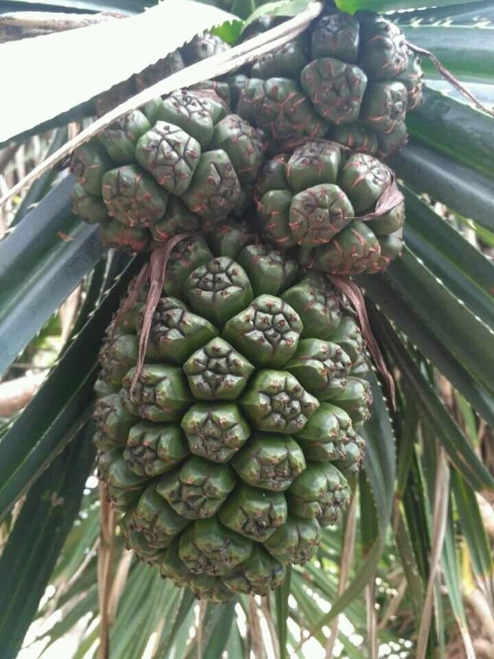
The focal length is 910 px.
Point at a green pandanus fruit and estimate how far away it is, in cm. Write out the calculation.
Location: (232, 417)
Opposite edges: (204, 596), (290, 174)
Size in pixels = √((290 - 204)² + (596 - 174)²) = 431 px
Physical size ≈ 23.7 cm
Depth = focal length × physical size / size in pixels = 910 × 23.7 / 431 = 50.0 cm
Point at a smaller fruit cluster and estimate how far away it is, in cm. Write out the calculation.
Location: (166, 171)
Opposite edges: (74, 211), (259, 131)
Size in pixels = √((259 - 74)² + (211 - 131)²) = 202 px
Physical size ≈ 11.1 cm
Depth = focal length × physical size / size in pixels = 910 × 11.1 / 202 = 50.0 cm
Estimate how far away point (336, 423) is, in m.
0.500
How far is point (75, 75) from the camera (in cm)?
38.8
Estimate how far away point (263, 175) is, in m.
0.528
